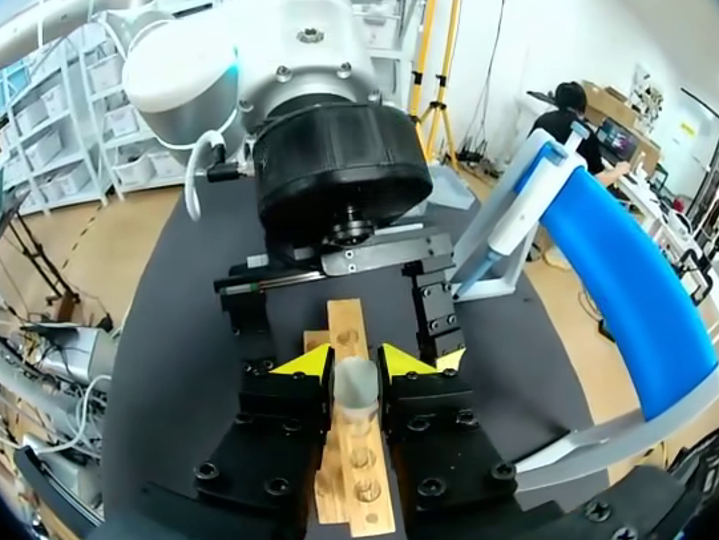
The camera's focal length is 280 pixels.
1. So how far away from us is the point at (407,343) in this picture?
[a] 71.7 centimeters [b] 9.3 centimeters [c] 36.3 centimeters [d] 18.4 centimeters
c
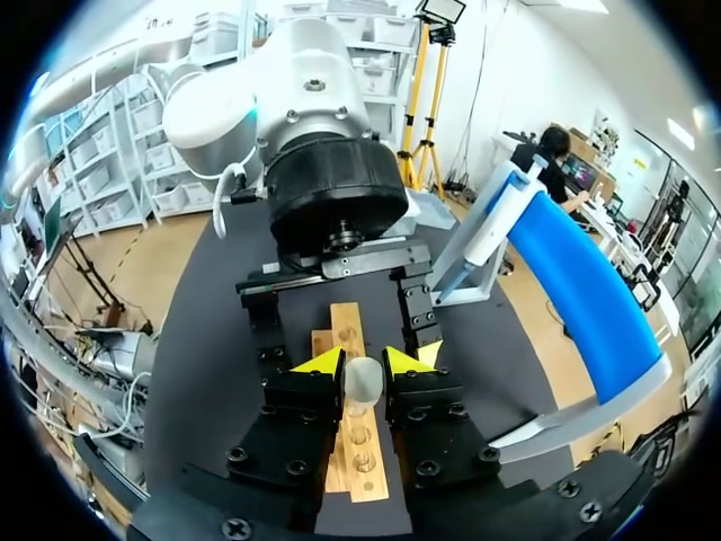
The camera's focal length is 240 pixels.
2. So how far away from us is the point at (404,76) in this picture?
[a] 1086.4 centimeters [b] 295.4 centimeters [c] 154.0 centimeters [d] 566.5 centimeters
c
